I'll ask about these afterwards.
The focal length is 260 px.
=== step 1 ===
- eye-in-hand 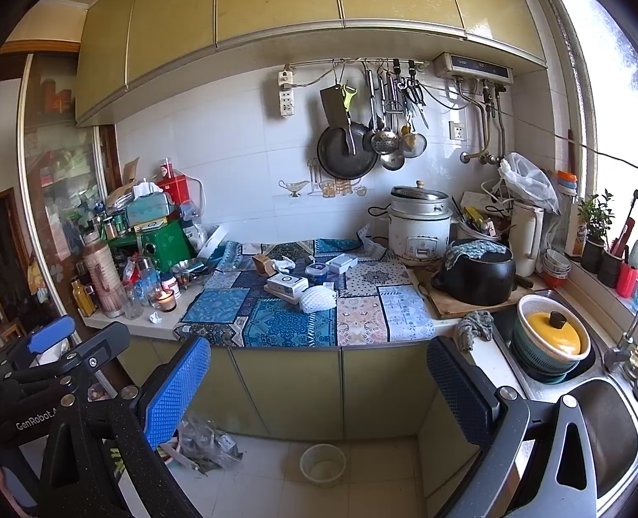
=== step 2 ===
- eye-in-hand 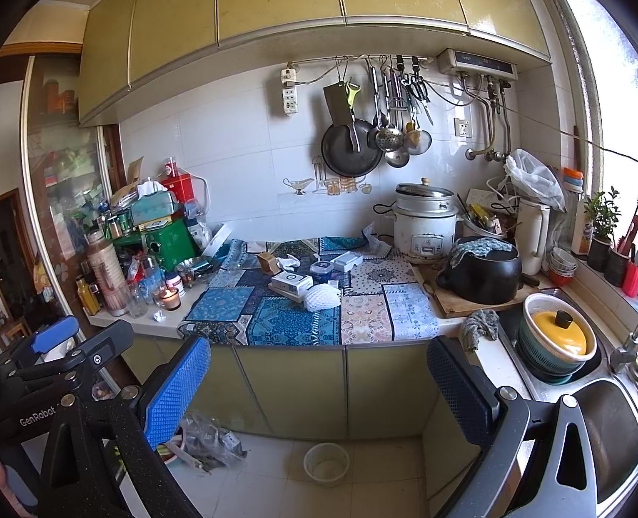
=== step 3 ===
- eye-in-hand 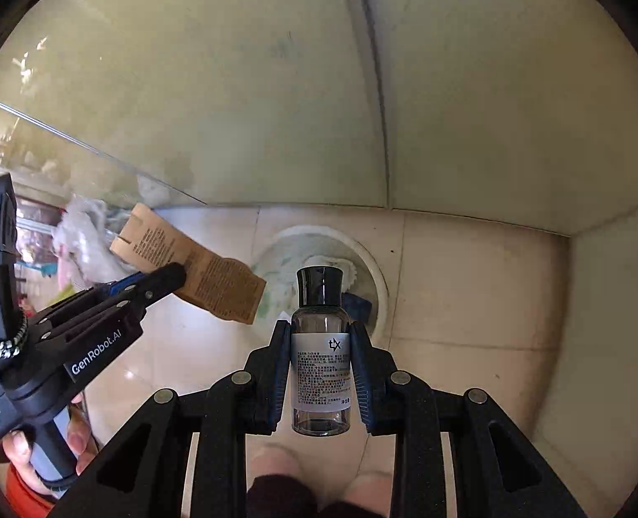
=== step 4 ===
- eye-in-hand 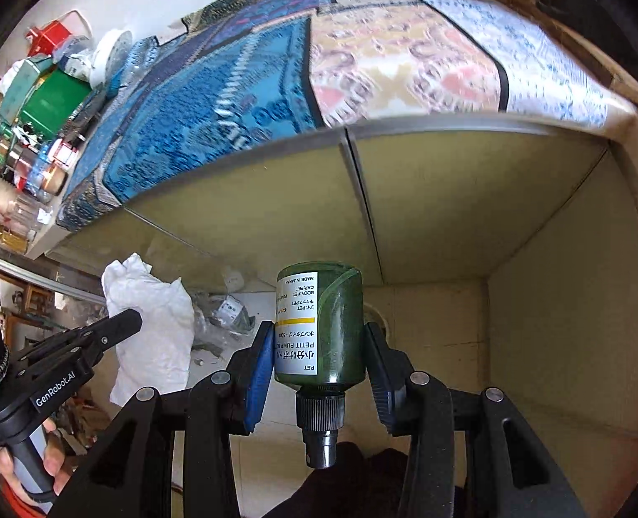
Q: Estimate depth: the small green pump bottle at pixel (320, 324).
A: About 9.5 centimetres.
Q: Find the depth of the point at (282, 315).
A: About 10.3 centimetres.
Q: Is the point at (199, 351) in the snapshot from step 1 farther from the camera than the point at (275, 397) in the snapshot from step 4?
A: No.
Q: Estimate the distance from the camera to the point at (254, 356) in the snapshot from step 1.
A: About 71.4 centimetres.
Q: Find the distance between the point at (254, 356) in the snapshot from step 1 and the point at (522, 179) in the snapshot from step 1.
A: About 103.6 centimetres.
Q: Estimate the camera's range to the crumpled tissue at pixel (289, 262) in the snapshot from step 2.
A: About 96.6 centimetres.
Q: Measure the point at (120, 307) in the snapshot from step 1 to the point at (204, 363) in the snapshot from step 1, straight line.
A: About 96.2 centimetres.
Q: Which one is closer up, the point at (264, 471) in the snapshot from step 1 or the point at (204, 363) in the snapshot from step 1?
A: The point at (204, 363) in the snapshot from step 1.
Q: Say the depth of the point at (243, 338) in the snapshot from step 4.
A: About 88.0 centimetres.
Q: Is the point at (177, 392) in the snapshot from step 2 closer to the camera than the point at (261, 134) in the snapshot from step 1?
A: Yes.
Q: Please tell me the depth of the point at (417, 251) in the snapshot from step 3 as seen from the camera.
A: About 34.4 centimetres.
